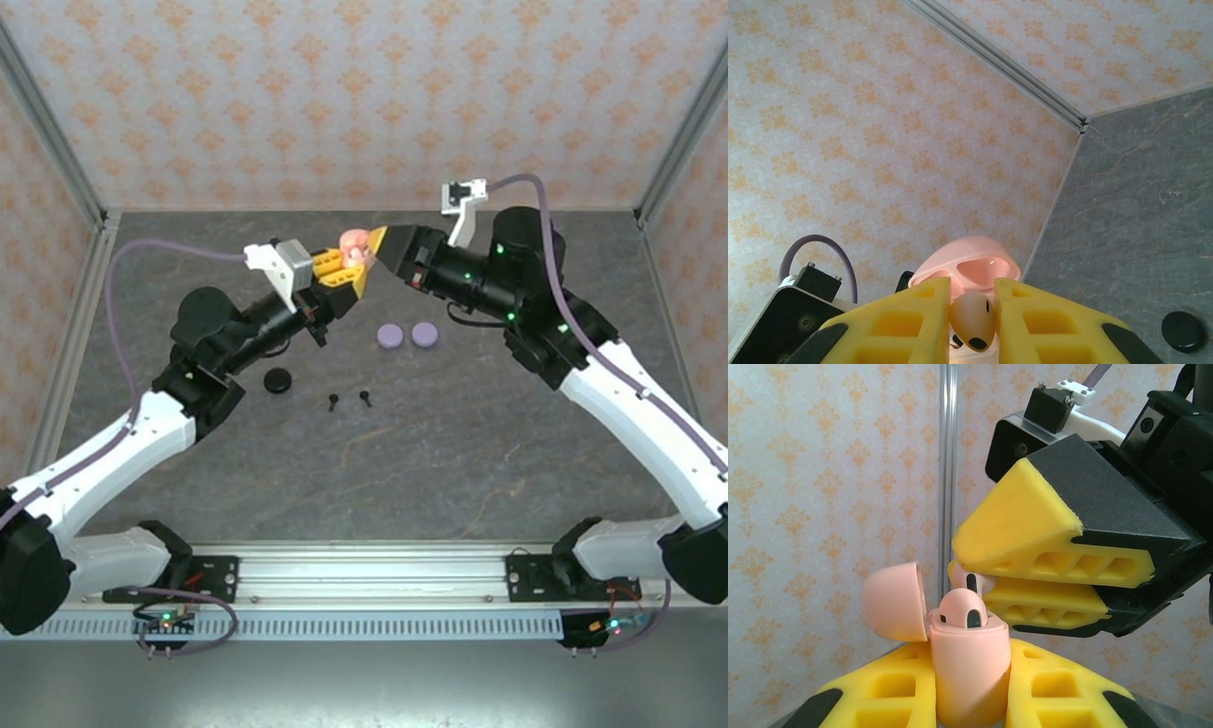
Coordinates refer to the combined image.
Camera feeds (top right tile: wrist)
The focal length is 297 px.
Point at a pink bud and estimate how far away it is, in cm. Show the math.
Location: (972, 319)
Opposite edges: (961, 295), (987, 347)
Span in pixels = sqrt((987 - 961)^2 + (347 - 295)^2) = 58 px
Actual span ≈ 1.7 cm
Distance = focal length * actual span / span in pixels = 297 * 1.7 / 58 = 8.7 cm
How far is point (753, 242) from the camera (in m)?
0.588
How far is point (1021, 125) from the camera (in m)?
0.825
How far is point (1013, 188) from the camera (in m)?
0.814
